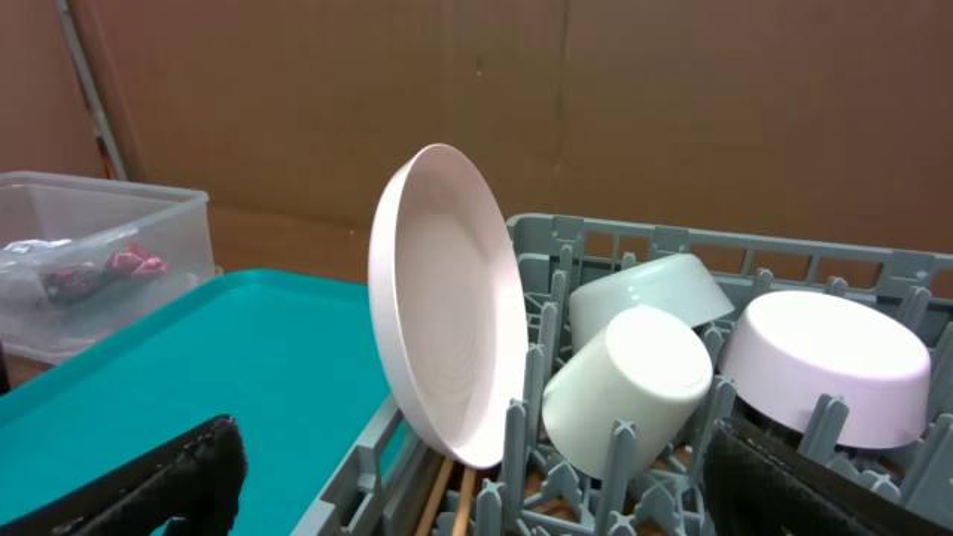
**How far is the white cup at [636, 377] in front of your fingers, counting only the direction they point?
Options: 11.5 centimeters | 5.8 centimeters | 22.8 centimeters**
11.5 centimeters

**Moving forward 5 centimeters along where it's aimed, does the hand stay short of the dish rack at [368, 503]?
Options: Yes | No**
Yes

**pointing at the dish rack: required horizontal and vertical move
Options: 4.4 centimeters left, 10.6 centimeters up | 4.4 centimeters right, 10.6 centimeters up | 4.4 centimeters right, 10.6 centimeters down | 4.4 centimeters left, 10.6 centimeters down**
4.4 centimeters left, 10.6 centimeters down

**The pink plate at [448, 311] on the left side of the tool?
Options: No | Yes**
Yes

**Is the wooden chopstick at [441, 481] rightward of where the gripper currently is?
Options: No | Yes**
No

